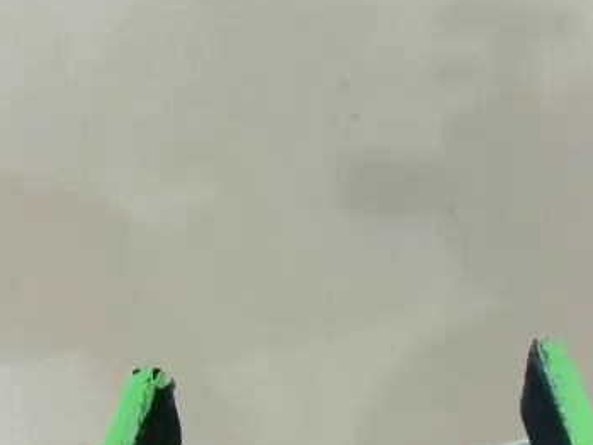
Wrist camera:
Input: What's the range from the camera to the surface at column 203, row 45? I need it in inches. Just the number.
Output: 17.3
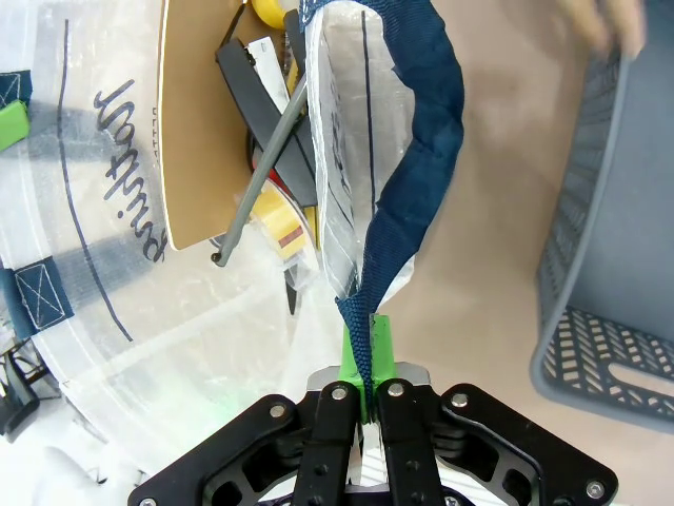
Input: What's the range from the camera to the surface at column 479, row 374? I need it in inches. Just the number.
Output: 12.9
